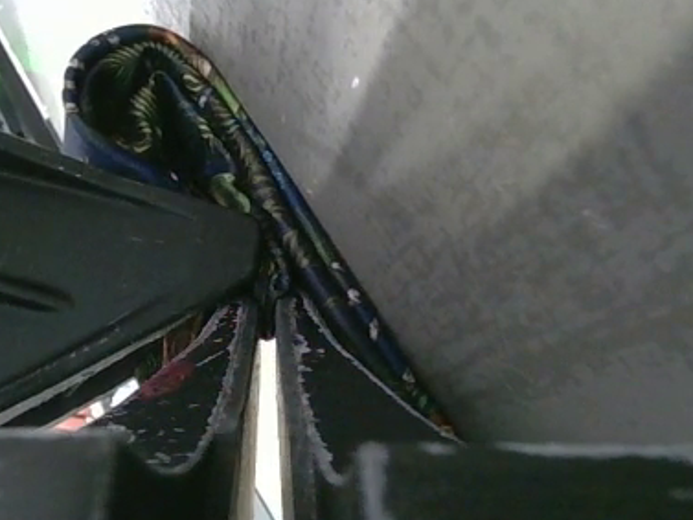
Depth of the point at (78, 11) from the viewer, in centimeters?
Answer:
21.0 cm
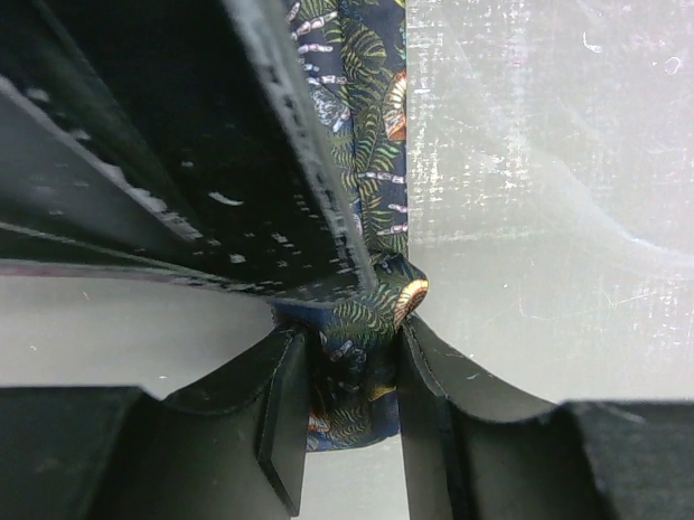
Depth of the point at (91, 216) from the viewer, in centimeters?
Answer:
6.2 cm
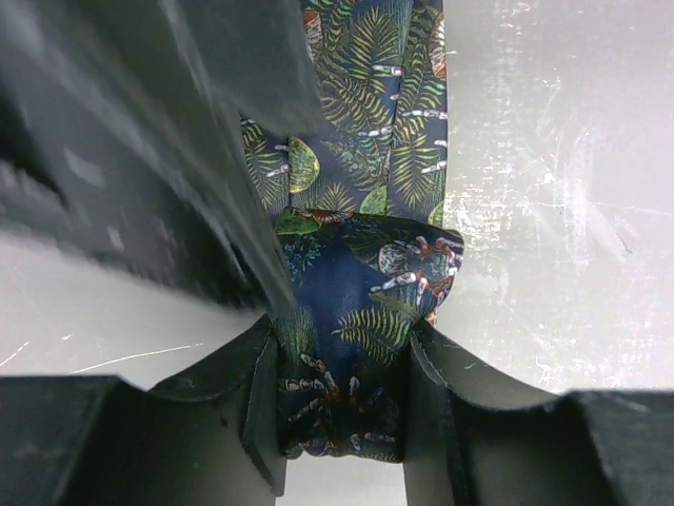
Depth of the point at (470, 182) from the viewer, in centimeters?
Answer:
14.2 cm
